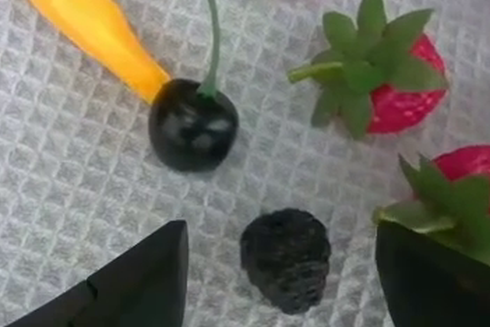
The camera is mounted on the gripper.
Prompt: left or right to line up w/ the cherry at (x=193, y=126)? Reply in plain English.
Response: Aligning the TCP with the cherry at (x=193, y=126) requires a shift to the left.

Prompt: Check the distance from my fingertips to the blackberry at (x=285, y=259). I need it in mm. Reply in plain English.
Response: The distance separating the blackberry at (x=285, y=259) from the fingertips is 5 millimeters.

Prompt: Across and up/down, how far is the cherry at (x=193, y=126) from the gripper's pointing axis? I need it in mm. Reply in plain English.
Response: The sideways and vertical offset from the gripper's axis to the cherry at (x=193, y=126) is 25 millimeters to the left and 24 millimeters up.

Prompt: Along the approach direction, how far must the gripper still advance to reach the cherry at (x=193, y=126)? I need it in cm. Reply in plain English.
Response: Depth-wise, along the approach, the cherry at (x=193, y=126) lies in front of the fingers by 1.7 centimeters.

